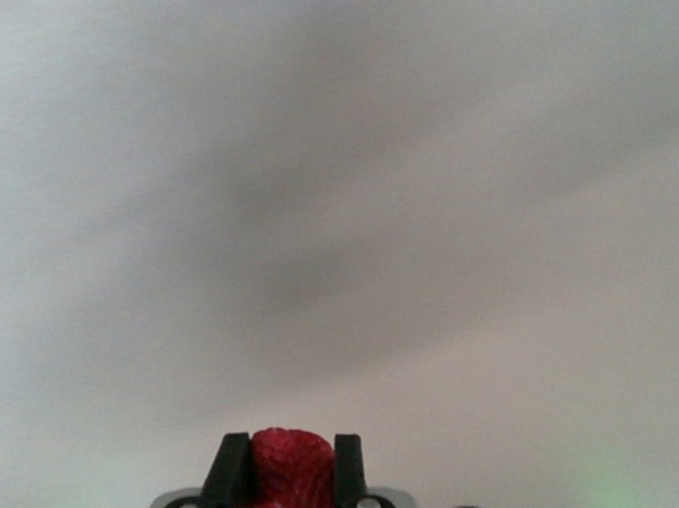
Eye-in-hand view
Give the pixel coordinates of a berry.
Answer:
(292,487)
